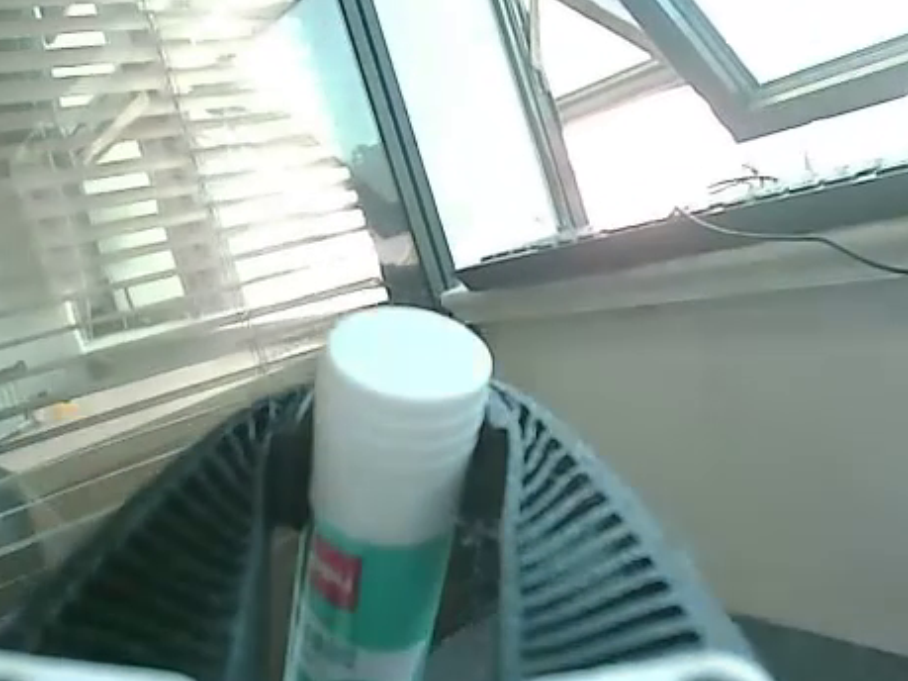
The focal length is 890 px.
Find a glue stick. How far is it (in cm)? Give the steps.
Pixel: (402, 373)
Edges: (312, 501), (452, 526)
Apparent span = √((452 − 312)² + (526 − 501)²) = 142 px
True span ≈ 1.9 cm
Depth = focal length × true span ÷ apparent span = 890 × 1.9 ÷ 142 = 11.9 cm
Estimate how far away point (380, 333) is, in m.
0.120
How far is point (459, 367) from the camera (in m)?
0.115
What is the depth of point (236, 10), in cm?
80.8
